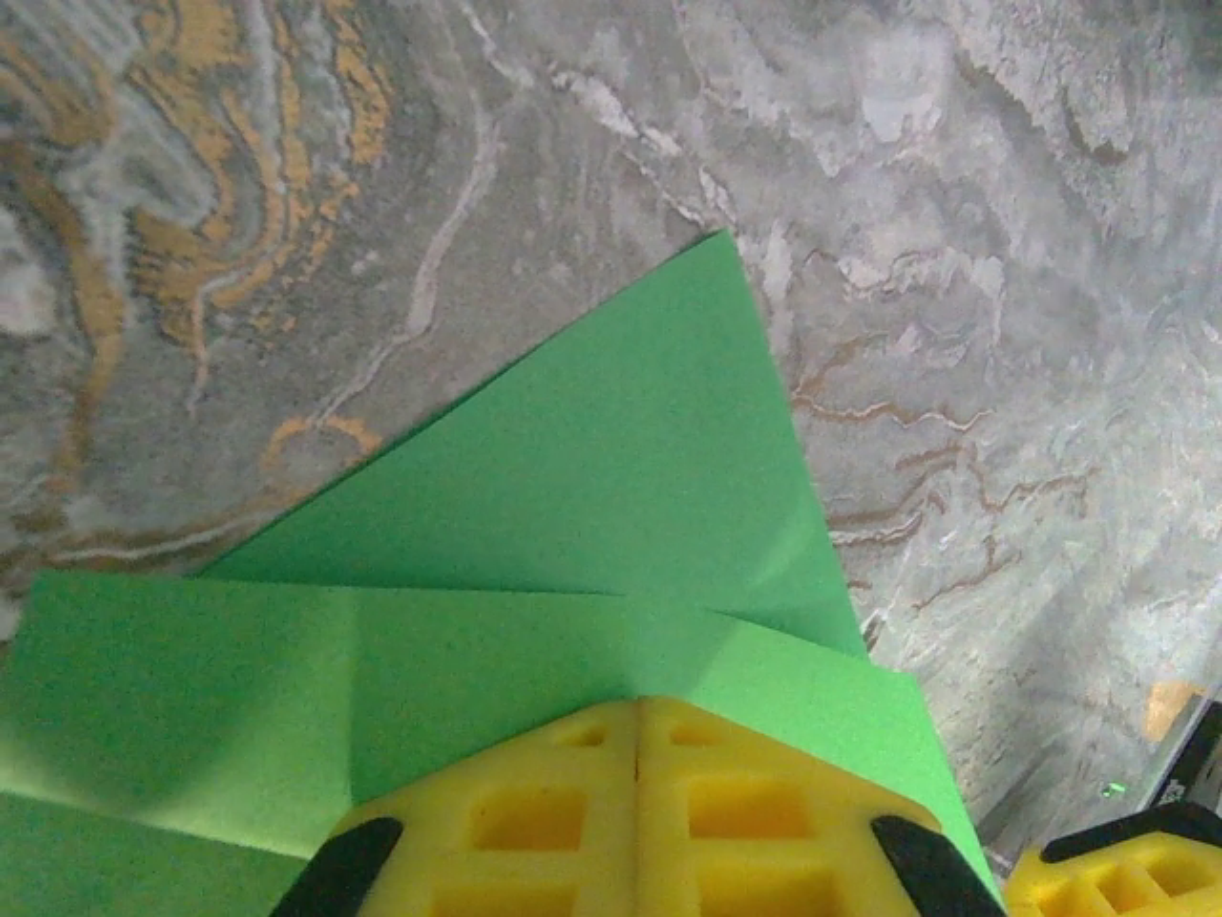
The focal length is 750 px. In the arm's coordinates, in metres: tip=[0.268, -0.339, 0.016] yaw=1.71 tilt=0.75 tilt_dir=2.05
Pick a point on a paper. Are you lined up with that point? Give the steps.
Paper: at (575, 516)
Going straight down, the gripper lands at: (622, 735)
Offset right in the image: about -0.010 m
Offset up in the image: about 0.032 m
Image right, in the arm's axes = (cos(yaw), sin(yaw)) = (cos(1.71), sin(1.71)) = (-0.139, 0.990)
Image up, in the arm's axes = (-sin(yaw), cos(yaw)) = (-0.990, -0.139)
Move = offset right * image right + offset up * image up = -0.010 * (-0.139, 0.990) + 0.032 * (-0.990, -0.139) = (-0.030, -0.014) m
New position = tip + move = (0.268, -0.339) + (-0.030, -0.014) = (0.238, -0.353) m
Distance to move = sqrt((-0.030)^2 + (-0.014)^2) = 0.033 m
Lined up (within 0.02 m)? 0.033 >= 0.02, so no
